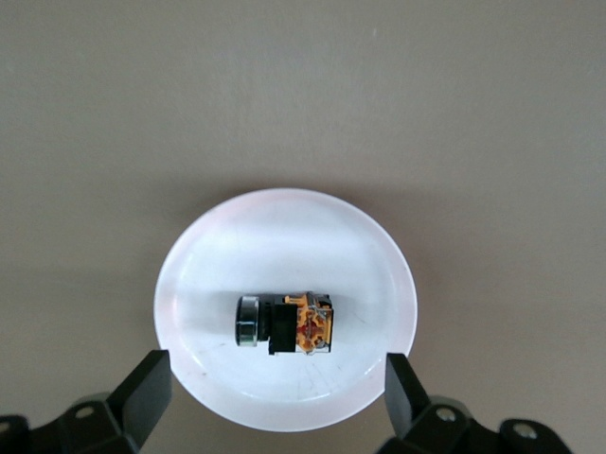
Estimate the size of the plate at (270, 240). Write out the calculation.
True size ≈ 18.3 cm
Opposite edges: (154, 309), (416, 309)
Size in pixels = 416 − 154 = 262 px
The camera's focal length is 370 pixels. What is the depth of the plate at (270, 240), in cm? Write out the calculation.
Depth = focal length × true size ÷ size in pixels = 370 × 18.3 ÷ 262 = 25.8 cm
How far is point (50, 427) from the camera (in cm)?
10.4
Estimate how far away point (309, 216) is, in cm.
25.4
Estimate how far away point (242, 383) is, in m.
0.283
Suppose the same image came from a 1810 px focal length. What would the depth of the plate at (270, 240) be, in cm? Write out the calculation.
Depth = focal length × true size ÷ size in pixels = 1810 × 18.3 ÷ 262 = 126.4 cm
